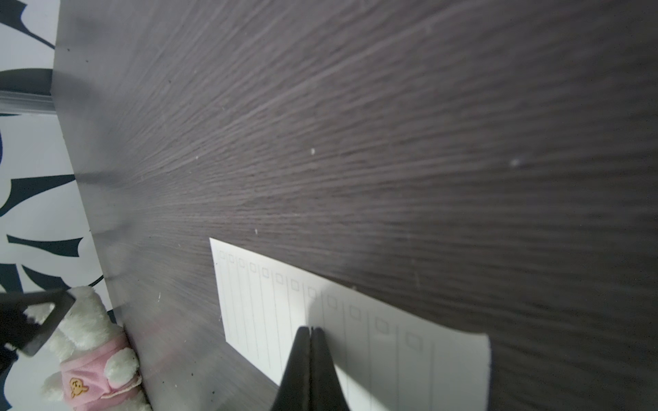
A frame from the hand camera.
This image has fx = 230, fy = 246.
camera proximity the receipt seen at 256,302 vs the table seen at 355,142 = table
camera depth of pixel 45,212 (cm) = 52.5
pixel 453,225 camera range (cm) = 5.7
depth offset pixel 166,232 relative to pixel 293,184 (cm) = 10.5
